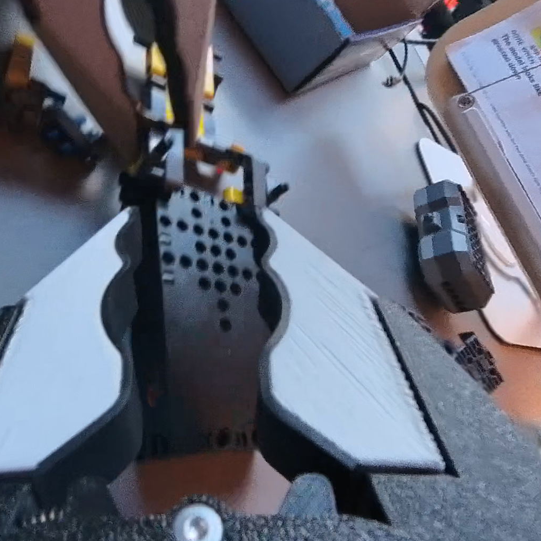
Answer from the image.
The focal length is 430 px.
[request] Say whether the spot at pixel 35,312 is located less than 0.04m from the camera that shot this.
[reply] No.
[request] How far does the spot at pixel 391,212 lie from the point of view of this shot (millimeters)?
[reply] 372
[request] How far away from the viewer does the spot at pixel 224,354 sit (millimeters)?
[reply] 158
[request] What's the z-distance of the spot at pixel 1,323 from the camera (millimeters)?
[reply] 80
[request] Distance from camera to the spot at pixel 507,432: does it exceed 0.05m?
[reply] Yes.
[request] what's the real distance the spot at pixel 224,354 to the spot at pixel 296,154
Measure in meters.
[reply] 0.189
